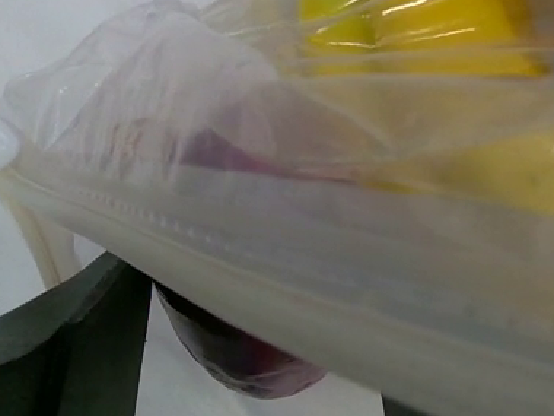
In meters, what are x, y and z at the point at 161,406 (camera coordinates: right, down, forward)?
(-0.041, 0.069, 0.202)

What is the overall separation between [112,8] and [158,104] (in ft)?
0.151

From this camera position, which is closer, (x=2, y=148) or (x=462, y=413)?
(x=462, y=413)

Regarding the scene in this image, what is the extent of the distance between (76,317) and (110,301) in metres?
0.014

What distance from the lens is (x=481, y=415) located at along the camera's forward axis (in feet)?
0.238

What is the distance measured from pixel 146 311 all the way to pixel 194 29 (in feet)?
0.392

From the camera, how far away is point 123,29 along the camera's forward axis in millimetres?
215

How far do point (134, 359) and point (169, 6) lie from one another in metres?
0.143

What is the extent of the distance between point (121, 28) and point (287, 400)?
15.0 cm

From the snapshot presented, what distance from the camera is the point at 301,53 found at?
20.2cm

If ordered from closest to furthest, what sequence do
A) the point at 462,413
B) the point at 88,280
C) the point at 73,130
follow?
the point at 462,413 → the point at 88,280 → the point at 73,130

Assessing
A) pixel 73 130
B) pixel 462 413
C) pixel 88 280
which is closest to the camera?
pixel 462 413

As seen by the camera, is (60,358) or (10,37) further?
(10,37)

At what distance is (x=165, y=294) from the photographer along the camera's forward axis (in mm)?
134

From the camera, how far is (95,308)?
0.313 feet

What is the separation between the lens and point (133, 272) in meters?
0.122

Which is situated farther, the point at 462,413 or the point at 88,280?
the point at 88,280

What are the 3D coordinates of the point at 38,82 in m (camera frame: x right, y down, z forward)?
(-0.093, -0.049, 0.218)

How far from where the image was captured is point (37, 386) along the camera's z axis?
72 millimetres

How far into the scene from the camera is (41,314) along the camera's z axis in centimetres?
9.1

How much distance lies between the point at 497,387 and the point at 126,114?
0.172 meters

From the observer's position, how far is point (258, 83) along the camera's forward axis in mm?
206

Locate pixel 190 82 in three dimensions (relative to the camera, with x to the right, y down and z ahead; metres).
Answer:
(-0.032, -0.046, 0.207)
